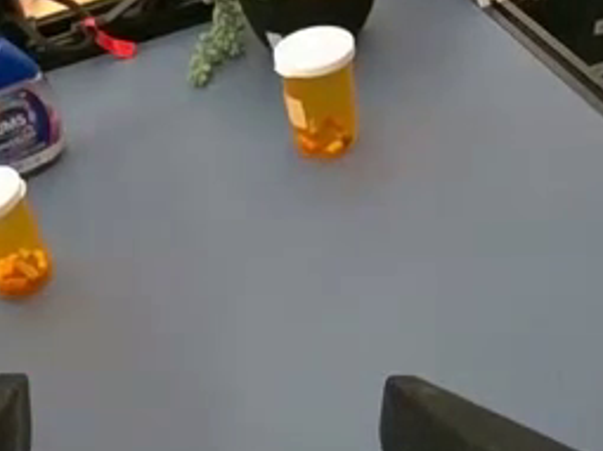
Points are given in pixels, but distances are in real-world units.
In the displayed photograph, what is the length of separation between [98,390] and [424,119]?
0.861 feet

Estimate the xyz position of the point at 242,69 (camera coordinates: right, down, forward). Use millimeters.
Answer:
(-46, -115, 576)

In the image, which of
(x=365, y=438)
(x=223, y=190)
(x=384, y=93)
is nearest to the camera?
(x=365, y=438)

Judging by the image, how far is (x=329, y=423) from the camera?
13.17 inches

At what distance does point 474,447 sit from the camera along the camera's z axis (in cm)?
8.6

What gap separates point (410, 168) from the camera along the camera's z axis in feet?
1.517

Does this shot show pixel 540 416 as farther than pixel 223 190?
No

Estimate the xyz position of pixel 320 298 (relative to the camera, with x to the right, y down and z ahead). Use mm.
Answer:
(8, 37, 392)

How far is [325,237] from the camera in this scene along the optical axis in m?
0.426

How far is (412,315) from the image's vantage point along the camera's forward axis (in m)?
0.377

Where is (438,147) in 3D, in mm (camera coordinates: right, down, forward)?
(76, -44, 474)

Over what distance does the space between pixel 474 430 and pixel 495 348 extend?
10.88 inches

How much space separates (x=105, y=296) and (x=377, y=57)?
0.267 metres

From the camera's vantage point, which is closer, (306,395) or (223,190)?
(306,395)

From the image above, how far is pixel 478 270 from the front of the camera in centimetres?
39.5

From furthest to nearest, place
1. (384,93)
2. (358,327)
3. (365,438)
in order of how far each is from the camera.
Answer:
(384,93) > (358,327) > (365,438)

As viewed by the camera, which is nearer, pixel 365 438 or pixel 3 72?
pixel 365 438

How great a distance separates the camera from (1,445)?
8.1cm

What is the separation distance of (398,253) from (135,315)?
13.9cm

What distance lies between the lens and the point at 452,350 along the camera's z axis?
1.177ft

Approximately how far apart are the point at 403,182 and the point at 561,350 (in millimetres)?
138

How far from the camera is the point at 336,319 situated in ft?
1.247

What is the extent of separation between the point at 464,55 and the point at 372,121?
0.296ft
